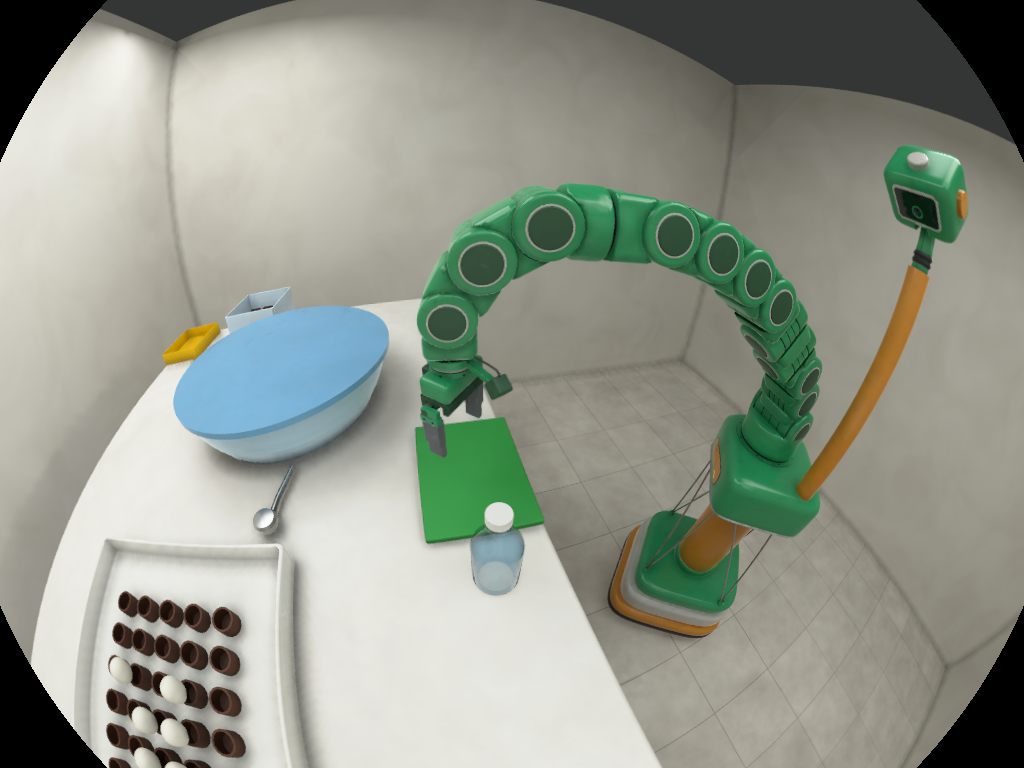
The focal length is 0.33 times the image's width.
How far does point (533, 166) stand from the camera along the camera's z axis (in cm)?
159.8

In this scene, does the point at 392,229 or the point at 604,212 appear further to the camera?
the point at 392,229

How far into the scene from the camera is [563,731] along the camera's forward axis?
0.254 m

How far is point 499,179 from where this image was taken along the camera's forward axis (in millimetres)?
1594

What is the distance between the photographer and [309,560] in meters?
0.425

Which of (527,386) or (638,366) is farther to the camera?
(638,366)

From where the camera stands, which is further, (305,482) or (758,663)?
(758,663)

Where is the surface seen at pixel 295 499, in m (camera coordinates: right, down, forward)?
(-0.409, 0.218, 0.518)

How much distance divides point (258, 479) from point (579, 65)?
2.323 metres

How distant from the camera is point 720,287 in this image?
0.384 m

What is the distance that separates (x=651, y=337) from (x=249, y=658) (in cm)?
288.9

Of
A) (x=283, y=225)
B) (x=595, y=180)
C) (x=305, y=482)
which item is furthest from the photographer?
(x=595, y=180)

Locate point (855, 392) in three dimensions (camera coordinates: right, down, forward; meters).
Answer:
(2.092, 0.052, 1.281)

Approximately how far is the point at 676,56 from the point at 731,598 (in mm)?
3003

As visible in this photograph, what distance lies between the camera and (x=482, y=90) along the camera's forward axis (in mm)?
1270

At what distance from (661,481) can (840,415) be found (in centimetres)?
132.7

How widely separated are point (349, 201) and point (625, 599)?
7.100 ft

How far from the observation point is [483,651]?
0.351 meters

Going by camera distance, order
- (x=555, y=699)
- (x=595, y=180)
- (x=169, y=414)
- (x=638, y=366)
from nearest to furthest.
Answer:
(x=555, y=699) → (x=169, y=414) → (x=595, y=180) → (x=638, y=366)

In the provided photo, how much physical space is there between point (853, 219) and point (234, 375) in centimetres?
286.0

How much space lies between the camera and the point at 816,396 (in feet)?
1.772

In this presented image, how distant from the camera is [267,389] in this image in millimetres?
553

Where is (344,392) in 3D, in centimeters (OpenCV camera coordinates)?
(-31.2, 1.6, 57.3)
